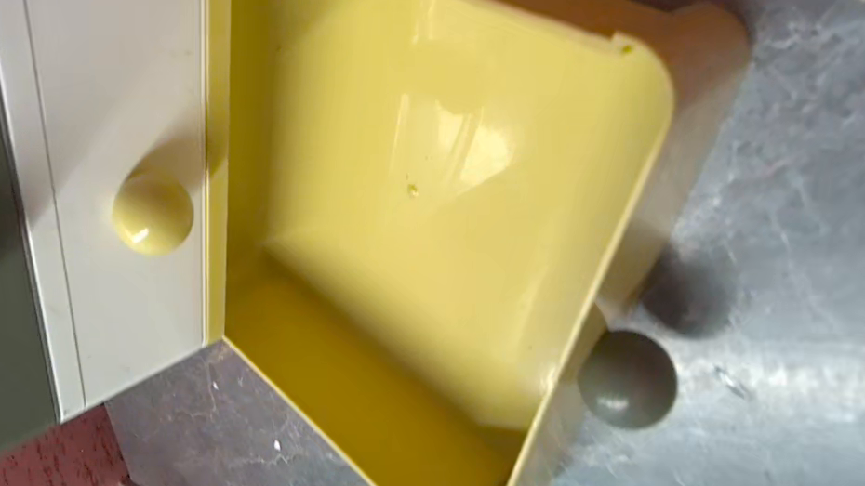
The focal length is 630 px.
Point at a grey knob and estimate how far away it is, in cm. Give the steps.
Location: (627, 369)
Edge pixels: (602, 420), (656, 344)
Apparent size = √((656 - 602)² + (420 - 344)²) = 93 px
Physical size ≈ 2.7 cm
Distance from the camera = focal length · physical size / apparent size = 630 · 2.7 / 93 = 18.3 cm
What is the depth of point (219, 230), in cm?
27.6
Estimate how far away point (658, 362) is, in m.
0.188
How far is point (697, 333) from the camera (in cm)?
20.6
